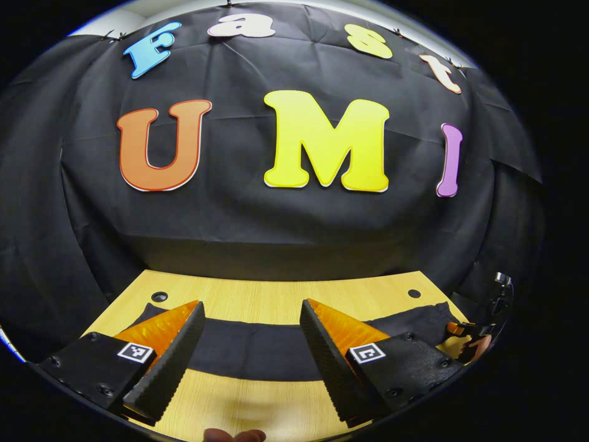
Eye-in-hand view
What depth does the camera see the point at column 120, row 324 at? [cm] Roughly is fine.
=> 29 cm.
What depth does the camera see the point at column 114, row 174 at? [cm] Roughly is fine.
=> 41 cm.
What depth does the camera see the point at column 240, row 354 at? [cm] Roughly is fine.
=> 31 cm.
